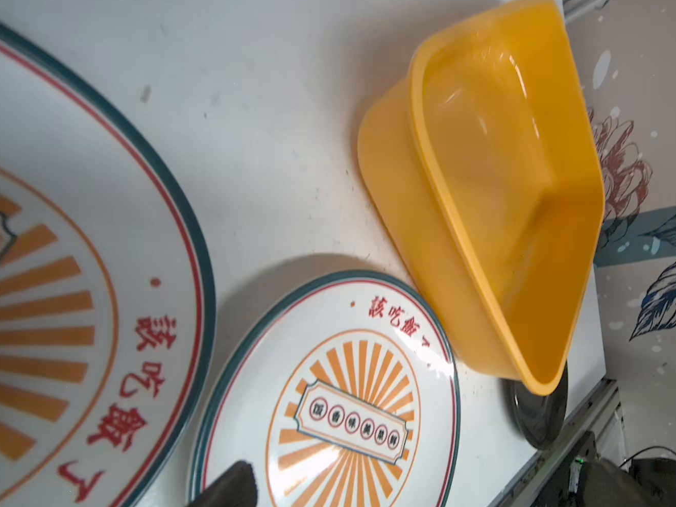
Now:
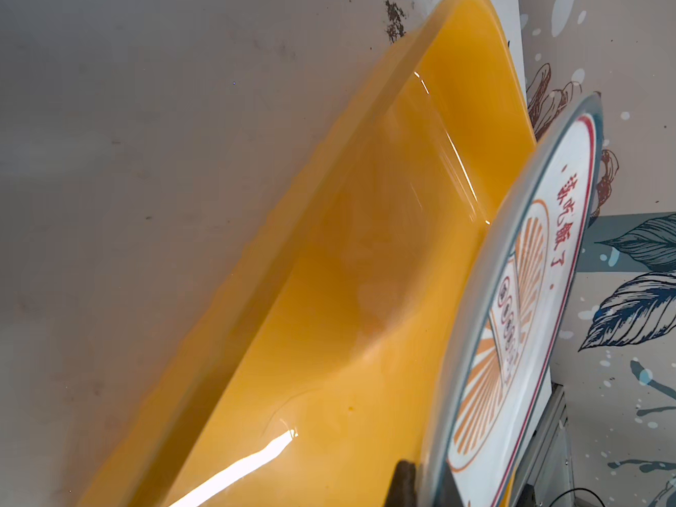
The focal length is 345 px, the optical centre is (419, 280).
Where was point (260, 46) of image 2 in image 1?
[454, 5]
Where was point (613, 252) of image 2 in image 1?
[655, 241]
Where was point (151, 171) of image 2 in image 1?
[418, 24]
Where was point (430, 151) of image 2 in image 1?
[520, 103]
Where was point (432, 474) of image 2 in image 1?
moved
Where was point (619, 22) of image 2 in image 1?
[643, 74]
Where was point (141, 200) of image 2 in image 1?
[414, 32]
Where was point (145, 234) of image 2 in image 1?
[413, 45]
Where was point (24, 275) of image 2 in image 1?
[384, 30]
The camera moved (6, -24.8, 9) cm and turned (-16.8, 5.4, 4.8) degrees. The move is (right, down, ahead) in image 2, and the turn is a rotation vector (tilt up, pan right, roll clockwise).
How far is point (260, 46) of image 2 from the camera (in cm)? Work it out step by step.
In image 1: (454, 5)
Lens distortion: small, but non-square pixels can throw off triangulation
Depth by eye: about 17.4 cm
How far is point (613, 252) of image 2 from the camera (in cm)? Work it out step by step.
In image 1: (655, 241)
Lens distortion: small
With the camera's turn undone = (655, 241) rotated by (16.8, -5.4, -4.8) degrees = (619, 118)
Disparity in y = 118 - 252 = -134 px
Pixels from centre = 118 - 280 = -162 px
Depth = (focal length * move down - pixels from centre * move ahead) / disparity = (345 * (-24.8) - (-162) * 9) / (-134) = (-8556 - (-1458)) / (-134) = -7098 / (-134) = 53.0 cm
